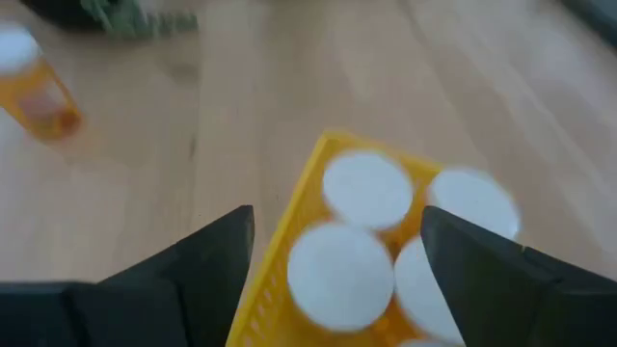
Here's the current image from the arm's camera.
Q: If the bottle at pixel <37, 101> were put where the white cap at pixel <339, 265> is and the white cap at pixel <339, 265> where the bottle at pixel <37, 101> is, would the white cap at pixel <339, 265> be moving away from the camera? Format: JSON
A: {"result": "yes"}
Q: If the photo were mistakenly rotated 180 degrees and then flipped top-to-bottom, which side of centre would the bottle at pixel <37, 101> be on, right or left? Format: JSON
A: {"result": "right"}
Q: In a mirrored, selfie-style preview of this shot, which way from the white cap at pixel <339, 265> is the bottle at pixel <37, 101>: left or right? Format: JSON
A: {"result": "right"}
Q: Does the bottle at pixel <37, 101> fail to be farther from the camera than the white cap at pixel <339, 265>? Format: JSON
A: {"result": "no"}
